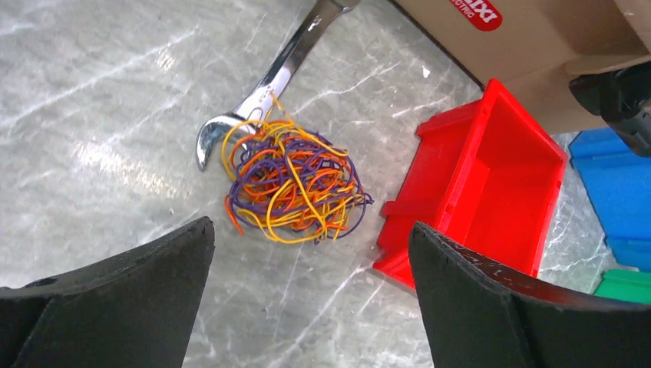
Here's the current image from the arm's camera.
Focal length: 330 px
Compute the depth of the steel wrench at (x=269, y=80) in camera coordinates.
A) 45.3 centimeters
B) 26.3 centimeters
B)
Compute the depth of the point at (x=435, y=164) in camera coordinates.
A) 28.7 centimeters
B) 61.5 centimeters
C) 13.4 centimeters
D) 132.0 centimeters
A)
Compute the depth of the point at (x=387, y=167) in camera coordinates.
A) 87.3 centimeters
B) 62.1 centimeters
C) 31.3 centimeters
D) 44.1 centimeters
C)
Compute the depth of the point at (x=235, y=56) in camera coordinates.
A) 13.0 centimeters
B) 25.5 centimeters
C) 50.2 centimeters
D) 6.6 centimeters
B)
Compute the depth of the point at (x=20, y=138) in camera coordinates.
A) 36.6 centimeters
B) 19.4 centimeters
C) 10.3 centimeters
B)
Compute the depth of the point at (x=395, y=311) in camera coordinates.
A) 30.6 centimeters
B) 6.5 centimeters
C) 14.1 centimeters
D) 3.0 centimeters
A)
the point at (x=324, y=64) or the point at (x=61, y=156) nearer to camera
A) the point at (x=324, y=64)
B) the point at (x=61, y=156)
B)
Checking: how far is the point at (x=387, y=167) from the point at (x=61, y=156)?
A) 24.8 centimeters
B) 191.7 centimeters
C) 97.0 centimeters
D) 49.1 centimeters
A)
